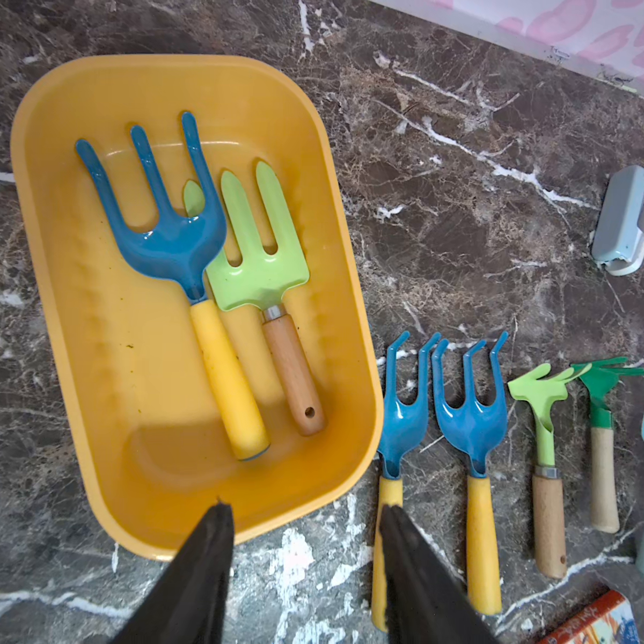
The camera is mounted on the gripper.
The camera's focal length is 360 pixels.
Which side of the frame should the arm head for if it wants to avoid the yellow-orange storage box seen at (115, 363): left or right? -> right
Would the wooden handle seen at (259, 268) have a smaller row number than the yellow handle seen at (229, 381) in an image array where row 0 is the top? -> yes
